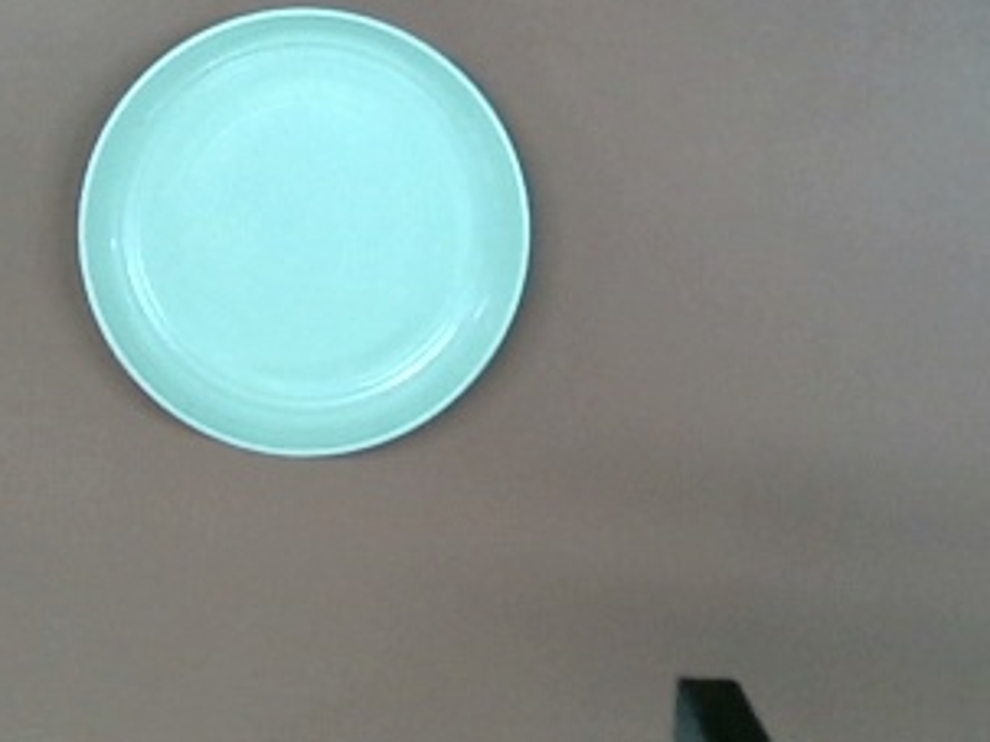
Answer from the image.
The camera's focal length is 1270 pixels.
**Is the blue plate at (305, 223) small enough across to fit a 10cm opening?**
no

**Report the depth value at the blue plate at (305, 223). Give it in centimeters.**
57.8cm

